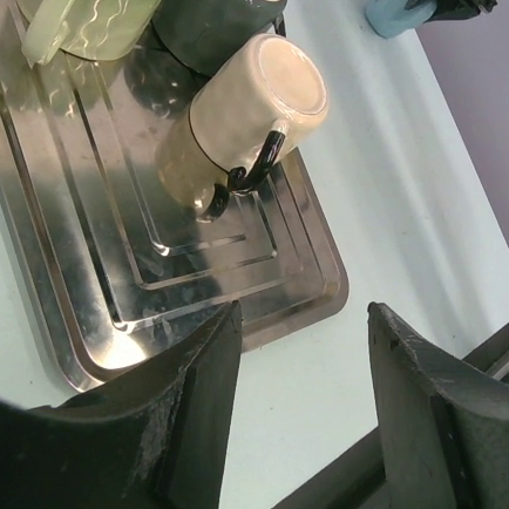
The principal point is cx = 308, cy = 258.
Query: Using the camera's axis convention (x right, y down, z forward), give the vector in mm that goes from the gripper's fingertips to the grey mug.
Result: -77, -210, 209
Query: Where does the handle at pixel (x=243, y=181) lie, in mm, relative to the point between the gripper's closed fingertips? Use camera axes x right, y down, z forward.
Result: -49, -77, 204
